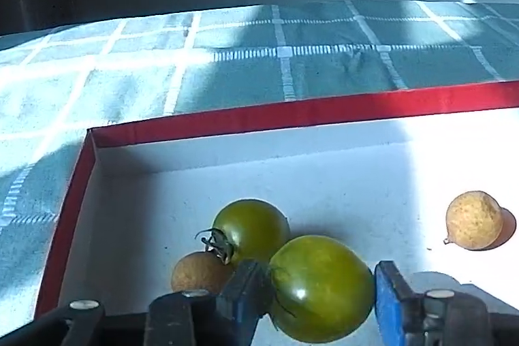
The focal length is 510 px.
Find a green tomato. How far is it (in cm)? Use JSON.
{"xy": [325, 289], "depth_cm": 13.5}
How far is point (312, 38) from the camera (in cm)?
49.0
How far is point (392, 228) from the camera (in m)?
0.254
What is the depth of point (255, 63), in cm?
43.3
